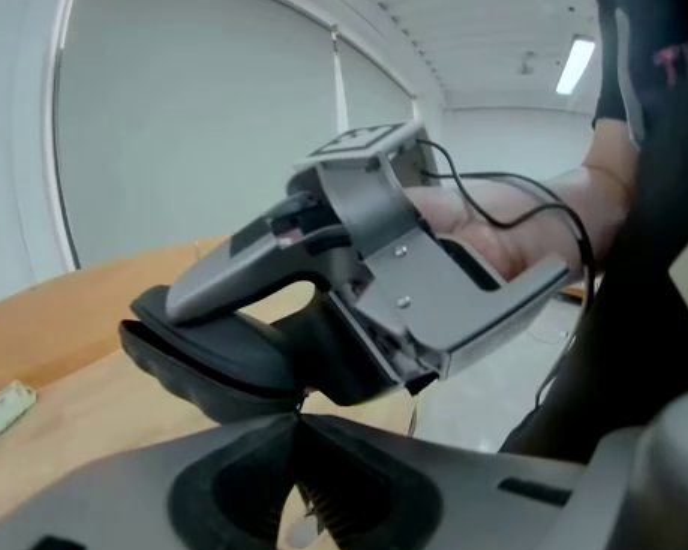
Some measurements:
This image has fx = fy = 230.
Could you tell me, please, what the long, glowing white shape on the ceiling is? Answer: It is a ceiling light.
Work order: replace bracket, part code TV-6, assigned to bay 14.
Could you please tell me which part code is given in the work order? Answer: The part code is TV-6.
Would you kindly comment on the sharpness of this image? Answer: The image is somewhat soft, with little fine detail.
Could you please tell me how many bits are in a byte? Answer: Eight bits
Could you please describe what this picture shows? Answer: A person in dark clothing holds a grey and black gripper-like device with cables above a wooden table, seen from just behind another gripper's black-tipped jaws in a pale room.
What distance is the point located at column 219, row 358 from the camera at? Answer: Along the camera's viewing axis, the point located at column 219, row 358 is 0.104 m out.
